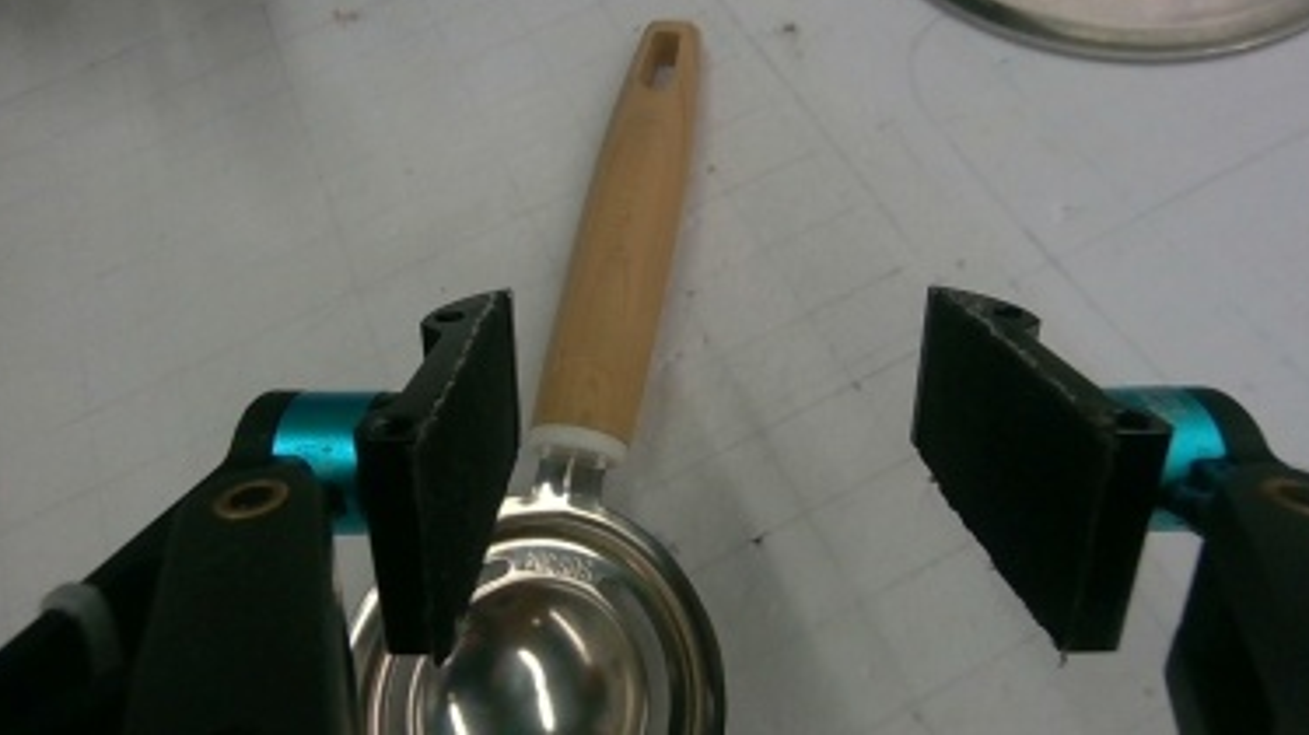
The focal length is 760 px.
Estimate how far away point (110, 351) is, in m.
0.19
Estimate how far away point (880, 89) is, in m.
0.20
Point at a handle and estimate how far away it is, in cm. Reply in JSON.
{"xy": [596, 365], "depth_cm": 15.3}
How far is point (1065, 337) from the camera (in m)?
0.17
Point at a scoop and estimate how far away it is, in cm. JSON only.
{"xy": [586, 656], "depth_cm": 13.9}
